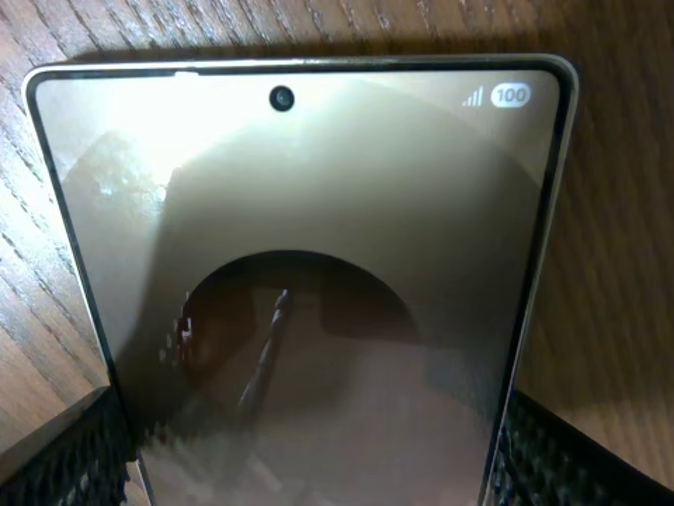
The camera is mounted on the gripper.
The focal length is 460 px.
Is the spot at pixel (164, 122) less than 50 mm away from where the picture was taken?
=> No.
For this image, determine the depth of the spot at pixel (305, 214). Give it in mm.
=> Approximately 70 mm.
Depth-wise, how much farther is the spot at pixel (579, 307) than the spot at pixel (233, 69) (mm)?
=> Approximately 23 mm.
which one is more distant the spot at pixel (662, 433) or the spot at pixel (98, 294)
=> The spot at pixel (662, 433).
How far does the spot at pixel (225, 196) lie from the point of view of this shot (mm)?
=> Approximately 69 mm.
